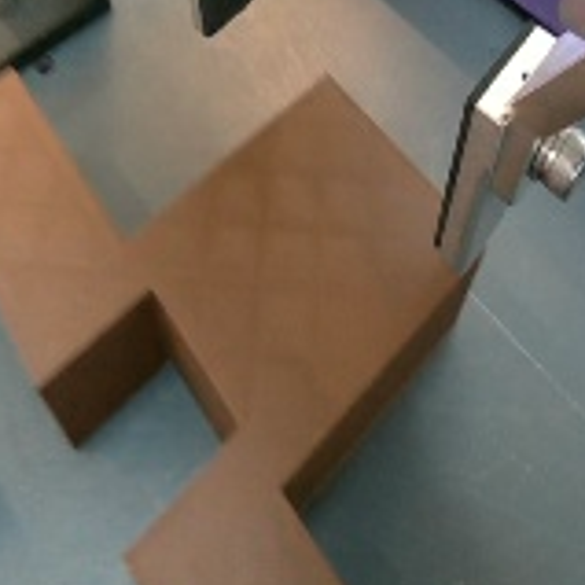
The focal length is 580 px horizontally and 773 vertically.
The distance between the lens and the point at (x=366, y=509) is 149 millimeters.
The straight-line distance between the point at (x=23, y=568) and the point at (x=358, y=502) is 82 millimeters.
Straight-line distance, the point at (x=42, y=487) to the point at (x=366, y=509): 82 millimeters.
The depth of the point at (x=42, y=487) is 150 millimeters.
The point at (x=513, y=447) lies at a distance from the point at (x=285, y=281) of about 72 millimeters.
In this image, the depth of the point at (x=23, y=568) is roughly 143 millimeters.
